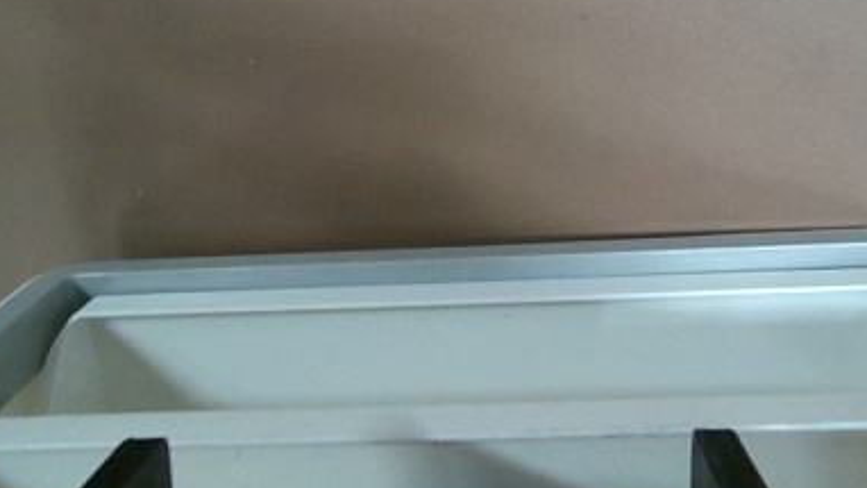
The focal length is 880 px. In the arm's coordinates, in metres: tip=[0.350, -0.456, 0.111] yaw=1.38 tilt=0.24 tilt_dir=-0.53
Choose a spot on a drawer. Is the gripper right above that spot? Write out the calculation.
Drawer: at (509, 464)
Spot straight below the gripper: (437, 453)
Offset right in the picture ≈ 0.012 m
Offset up in the picture ≈ -0.023 m
Picture right, in the arm's axes = (cos(yaw), sin(yaw)) = (cos(1.38), sin(1.38)) = (0.190, 0.982)
Picture up, in the arm's axes = (-sin(yaw), cos(yaw)) = (-0.982, 0.190)
Move = offset right · picture right + offset up · picture up = 0.012 · (0.190, 0.982) + (-0.023) · (-0.982, 0.190) = (0.025, 0.007) m
New position = tip + move = (0.350, -0.456) + (0.025, 0.007) = (0.375, -0.449) m
Distance to move = √(0.025² + 0.007²) = 0.026 m
Lined up (within 0.02 m)? 0.026 ≥ 0.02, so no
